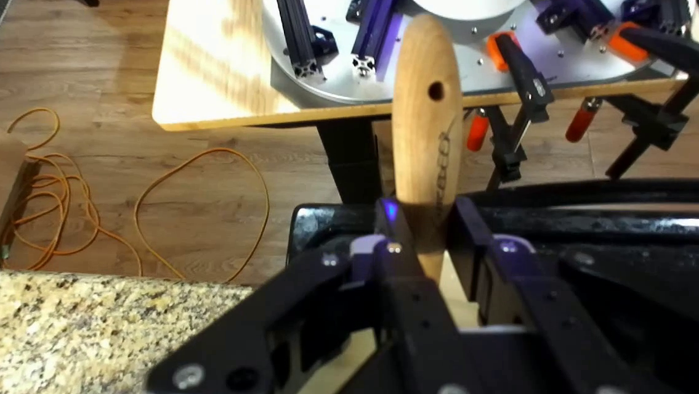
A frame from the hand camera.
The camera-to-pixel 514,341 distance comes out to 3.7 in.
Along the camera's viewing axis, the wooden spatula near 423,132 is 6.0 in out.
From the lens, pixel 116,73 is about 67.6 in away.
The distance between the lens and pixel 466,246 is 5.8 in.
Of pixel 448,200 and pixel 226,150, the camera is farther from pixel 226,150.
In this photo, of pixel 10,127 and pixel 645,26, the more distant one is pixel 10,127.
